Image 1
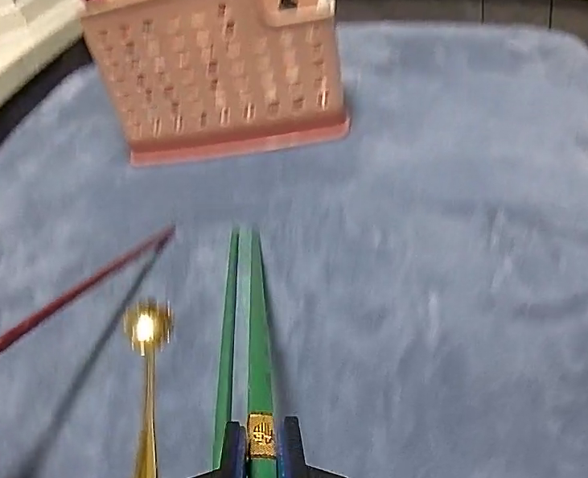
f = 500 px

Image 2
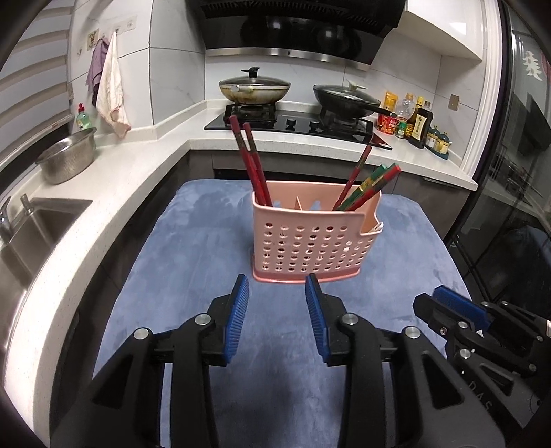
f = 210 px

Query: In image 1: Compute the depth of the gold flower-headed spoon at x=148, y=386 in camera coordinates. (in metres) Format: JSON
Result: {"value_m": 0.247}
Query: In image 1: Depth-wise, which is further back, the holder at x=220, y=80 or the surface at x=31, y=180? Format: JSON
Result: {"value": "surface at x=31, y=180"}
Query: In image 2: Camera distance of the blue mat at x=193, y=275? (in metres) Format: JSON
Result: {"value_m": 0.324}
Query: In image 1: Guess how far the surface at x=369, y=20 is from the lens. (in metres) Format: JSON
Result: {"value_m": 0.764}
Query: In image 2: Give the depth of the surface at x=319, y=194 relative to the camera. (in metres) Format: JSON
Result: {"value_m": 0.299}
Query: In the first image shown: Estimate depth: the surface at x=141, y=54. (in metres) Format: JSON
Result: {"value_m": 0.343}
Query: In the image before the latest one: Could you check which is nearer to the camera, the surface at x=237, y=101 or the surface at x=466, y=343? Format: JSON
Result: {"value": "surface at x=466, y=343"}
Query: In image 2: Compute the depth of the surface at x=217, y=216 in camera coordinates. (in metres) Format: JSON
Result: {"value_m": 0.434}
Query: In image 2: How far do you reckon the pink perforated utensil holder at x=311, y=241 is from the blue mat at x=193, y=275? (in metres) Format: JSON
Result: {"value_m": 0.200}
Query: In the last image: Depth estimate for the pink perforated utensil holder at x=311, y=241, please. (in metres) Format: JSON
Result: {"value_m": 0.269}
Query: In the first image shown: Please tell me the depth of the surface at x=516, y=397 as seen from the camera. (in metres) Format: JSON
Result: {"value_m": 0.212}
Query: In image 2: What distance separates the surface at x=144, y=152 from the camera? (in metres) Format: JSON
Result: {"value_m": 0.556}
